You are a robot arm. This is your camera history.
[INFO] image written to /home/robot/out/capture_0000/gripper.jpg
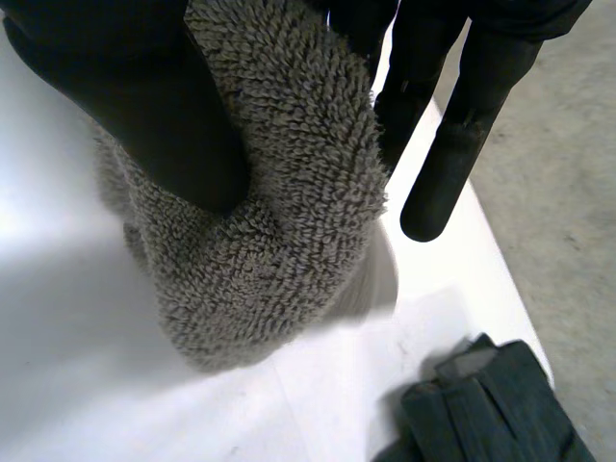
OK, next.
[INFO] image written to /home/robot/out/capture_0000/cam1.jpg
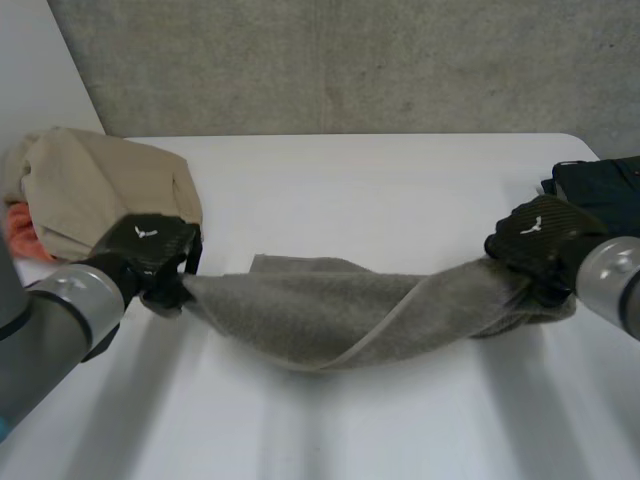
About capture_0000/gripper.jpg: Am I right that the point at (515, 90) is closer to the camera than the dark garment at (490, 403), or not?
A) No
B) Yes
A
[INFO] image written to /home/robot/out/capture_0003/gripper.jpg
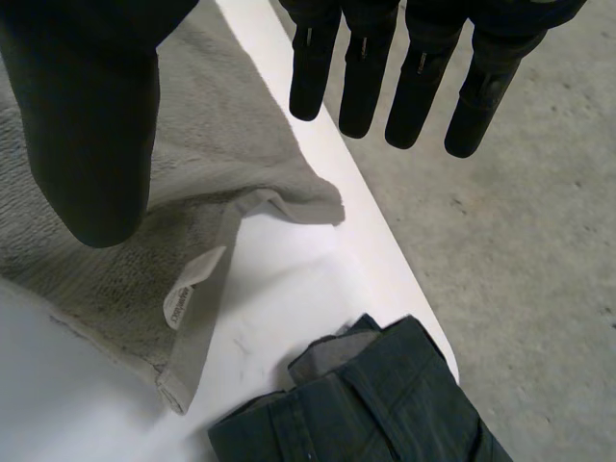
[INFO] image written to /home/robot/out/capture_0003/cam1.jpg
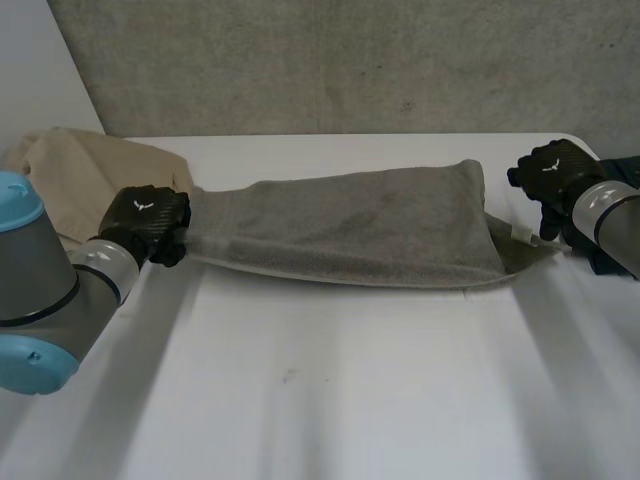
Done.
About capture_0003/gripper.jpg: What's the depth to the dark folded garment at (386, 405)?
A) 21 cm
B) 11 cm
A
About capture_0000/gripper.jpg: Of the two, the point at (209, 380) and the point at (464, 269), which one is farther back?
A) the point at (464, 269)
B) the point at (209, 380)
A
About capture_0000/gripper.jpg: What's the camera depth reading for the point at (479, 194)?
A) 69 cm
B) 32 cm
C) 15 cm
A
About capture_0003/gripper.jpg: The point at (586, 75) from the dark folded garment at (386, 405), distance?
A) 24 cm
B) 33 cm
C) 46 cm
C
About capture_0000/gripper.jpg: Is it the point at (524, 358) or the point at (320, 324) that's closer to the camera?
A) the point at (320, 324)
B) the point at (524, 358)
A
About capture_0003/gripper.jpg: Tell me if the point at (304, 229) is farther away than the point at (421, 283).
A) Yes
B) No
B
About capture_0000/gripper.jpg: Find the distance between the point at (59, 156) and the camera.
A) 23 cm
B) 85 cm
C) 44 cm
A
